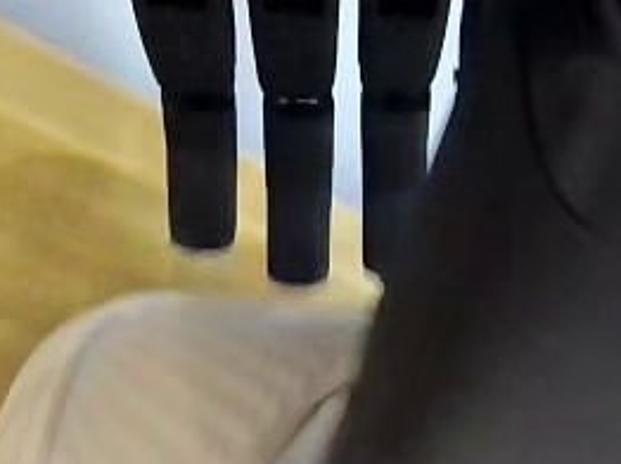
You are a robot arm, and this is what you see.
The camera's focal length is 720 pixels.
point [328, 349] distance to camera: 11.9 centimeters
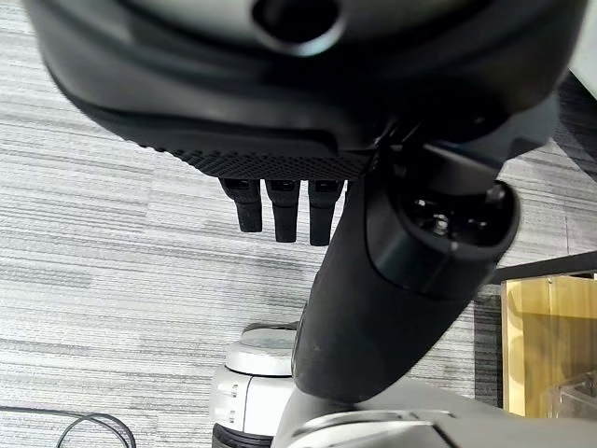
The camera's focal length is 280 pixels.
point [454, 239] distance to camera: 5.1 centimeters
